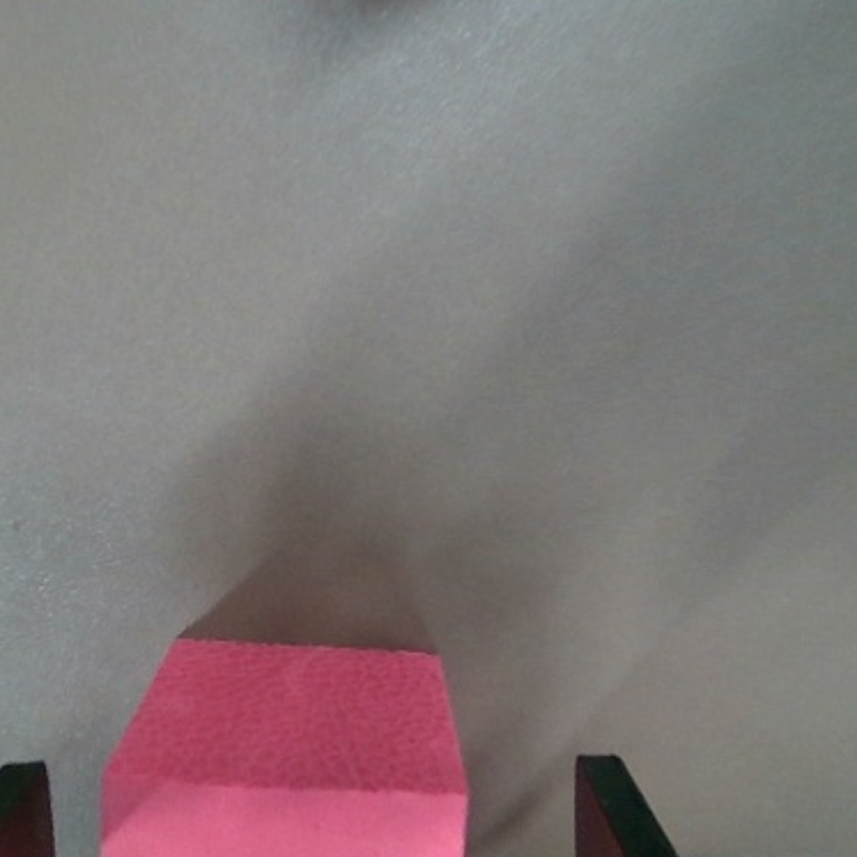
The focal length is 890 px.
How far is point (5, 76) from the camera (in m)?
0.178
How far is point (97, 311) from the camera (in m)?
0.186
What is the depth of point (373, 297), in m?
0.187
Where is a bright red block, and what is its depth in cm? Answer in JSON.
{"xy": [281, 816], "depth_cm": 13.9}
